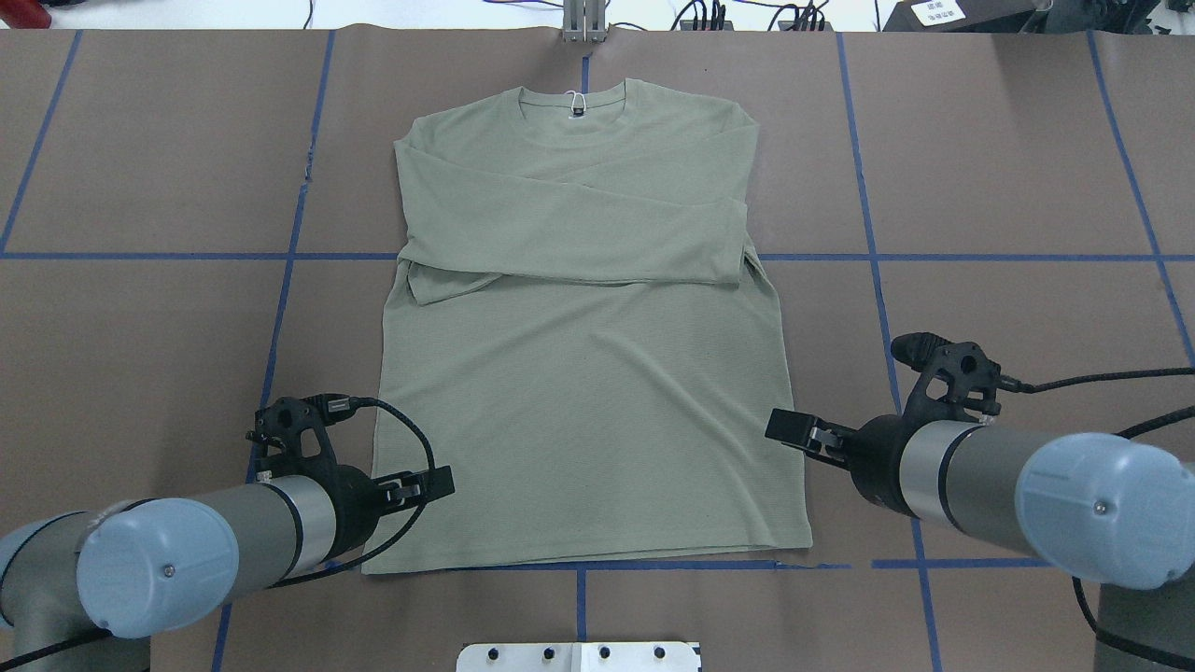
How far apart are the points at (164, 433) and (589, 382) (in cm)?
52.6
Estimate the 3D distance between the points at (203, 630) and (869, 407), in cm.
82.7
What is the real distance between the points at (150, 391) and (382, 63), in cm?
57.7
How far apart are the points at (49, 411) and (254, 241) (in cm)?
32.0
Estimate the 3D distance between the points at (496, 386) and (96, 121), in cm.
74.4
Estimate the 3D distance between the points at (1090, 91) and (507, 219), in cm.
92.4
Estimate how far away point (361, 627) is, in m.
0.73
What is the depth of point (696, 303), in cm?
87.2
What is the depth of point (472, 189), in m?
0.93
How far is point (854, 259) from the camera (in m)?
0.90
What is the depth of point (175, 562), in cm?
37.6
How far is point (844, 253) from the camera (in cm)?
90.2
